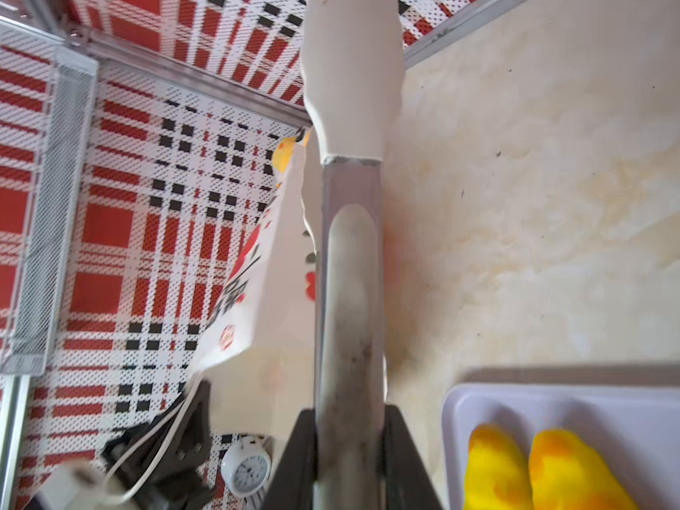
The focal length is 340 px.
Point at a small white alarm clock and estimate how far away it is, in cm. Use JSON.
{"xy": [244, 466], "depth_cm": 62.4}
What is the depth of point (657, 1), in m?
0.217
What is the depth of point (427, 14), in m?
0.429
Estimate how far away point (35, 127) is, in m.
0.546
